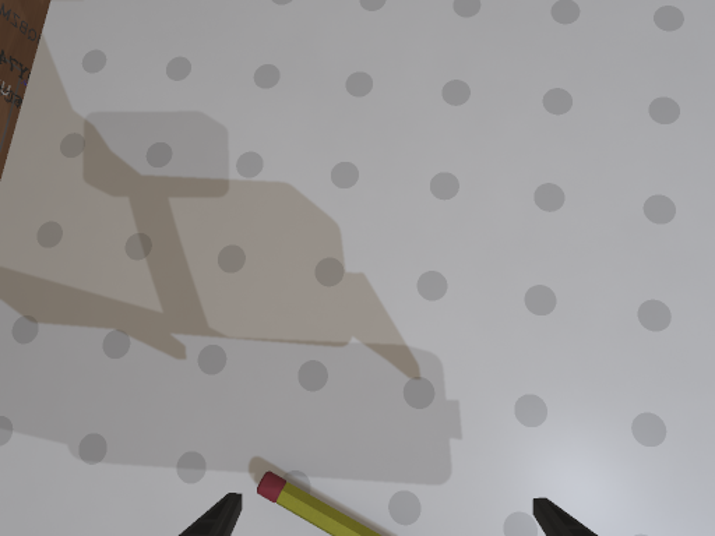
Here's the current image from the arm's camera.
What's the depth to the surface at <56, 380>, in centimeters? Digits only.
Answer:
22.2
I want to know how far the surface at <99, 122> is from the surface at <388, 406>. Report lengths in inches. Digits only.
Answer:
8.2
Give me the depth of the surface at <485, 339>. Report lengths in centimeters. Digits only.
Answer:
20.7
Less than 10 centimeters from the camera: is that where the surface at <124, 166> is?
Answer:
No.
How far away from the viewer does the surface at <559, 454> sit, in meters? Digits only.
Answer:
0.197
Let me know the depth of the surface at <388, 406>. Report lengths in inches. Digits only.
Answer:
8.1
